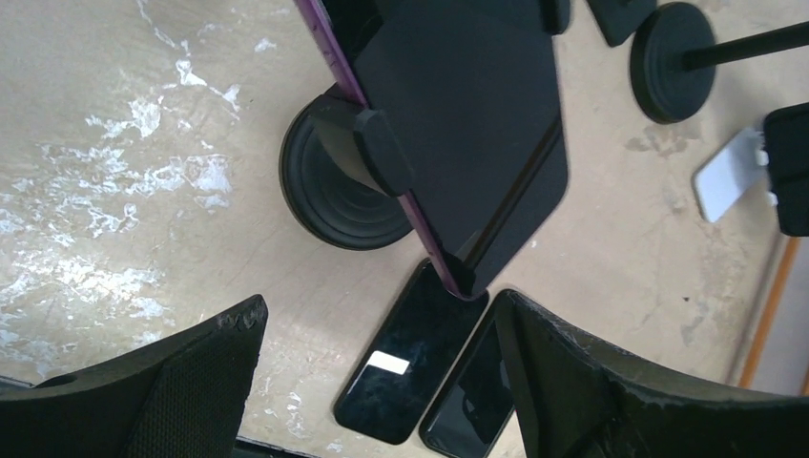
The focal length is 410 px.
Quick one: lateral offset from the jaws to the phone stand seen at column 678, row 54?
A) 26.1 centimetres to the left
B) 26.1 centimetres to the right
B)
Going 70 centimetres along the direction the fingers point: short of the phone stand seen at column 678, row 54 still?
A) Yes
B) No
B)
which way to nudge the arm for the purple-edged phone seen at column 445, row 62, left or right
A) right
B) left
A)
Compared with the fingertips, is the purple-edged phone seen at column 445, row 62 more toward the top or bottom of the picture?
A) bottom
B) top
B)
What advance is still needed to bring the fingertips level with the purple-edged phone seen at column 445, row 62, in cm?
1.6 centimetres
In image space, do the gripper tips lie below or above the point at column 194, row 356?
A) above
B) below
A)
